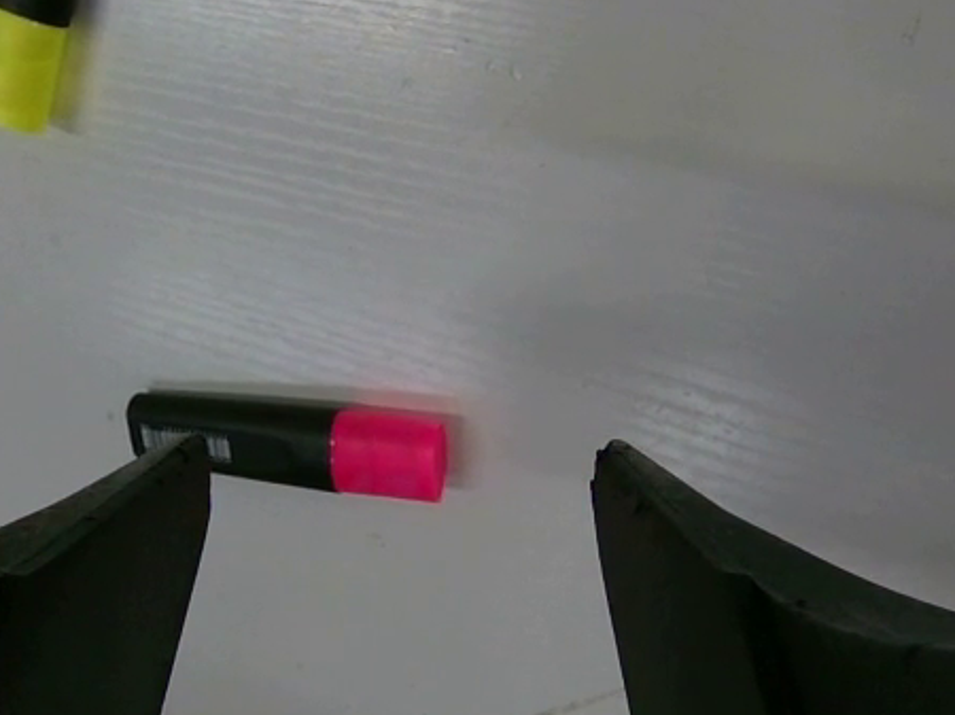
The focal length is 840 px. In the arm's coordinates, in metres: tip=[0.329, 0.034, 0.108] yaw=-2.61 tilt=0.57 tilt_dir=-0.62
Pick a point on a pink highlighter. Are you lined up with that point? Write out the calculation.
Pink highlighter: at (296, 448)
Where the gripper would land: (495, 306)
Error right in the image ≈ -0.057 m
Error up in the image ≈ -0.045 m
Image right, in the arm's axes = (cos(yaw), sin(yaw)) = (cos(-2.61), sin(-2.61)) = (-0.862, -0.507)
Image up, in the arm's axes = (-sin(yaw), cos(yaw)) = (0.507, -0.862)
Move = error right × image right + error up × image up = -0.057 × (-0.862, -0.507) + (-0.045) × (0.507, -0.862) = (0.026, 0.068) m
New position = tip + move = (0.329, 0.034) + (0.026, 0.068) = (0.355, 0.102) m
Length of the move = √(0.026² + 0.068²) = 0.073 m
Lined up (within 0.02 m)? 0.073 ≥ 0.02, so no
